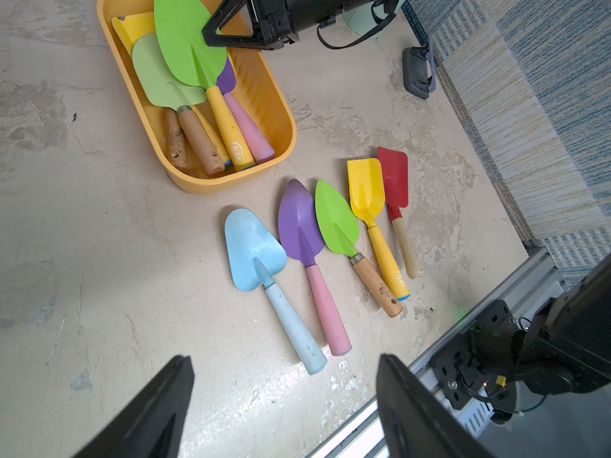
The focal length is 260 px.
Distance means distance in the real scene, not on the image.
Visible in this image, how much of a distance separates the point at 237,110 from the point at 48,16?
24.5 centimetres

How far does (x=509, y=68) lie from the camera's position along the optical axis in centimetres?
53.2

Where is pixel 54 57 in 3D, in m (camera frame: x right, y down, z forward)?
(-0.291, -0.187, 0.270)

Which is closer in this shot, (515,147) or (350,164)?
(350,164)

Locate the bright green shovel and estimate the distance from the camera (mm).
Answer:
(186, 43), 277 mm

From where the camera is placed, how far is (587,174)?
49.7 centimetres

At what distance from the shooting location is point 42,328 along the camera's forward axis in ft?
0.716

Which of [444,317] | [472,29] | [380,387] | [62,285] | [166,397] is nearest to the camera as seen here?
[166,397]

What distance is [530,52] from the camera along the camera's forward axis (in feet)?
1.648

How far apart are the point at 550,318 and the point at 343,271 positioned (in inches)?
8.75

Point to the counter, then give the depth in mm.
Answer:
[50,237], 235 mm

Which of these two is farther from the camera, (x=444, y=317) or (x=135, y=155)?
(x=444, y=317)

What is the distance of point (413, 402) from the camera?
7.8 centimetres

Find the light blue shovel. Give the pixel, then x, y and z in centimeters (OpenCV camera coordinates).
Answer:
[255, 254], at (-6.2, 2.8, 30.8)

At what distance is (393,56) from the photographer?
53.7 centimetres

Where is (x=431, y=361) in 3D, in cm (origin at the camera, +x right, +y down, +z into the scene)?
(17.9, 17.8, 39.0)

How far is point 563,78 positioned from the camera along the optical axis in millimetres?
480

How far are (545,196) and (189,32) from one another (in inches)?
27.05

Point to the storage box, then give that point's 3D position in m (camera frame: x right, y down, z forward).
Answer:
(234, 180), at (-0.079, -0.050, 0.274)

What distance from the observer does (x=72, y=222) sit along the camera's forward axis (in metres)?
0.245

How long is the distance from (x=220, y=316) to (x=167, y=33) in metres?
0.298
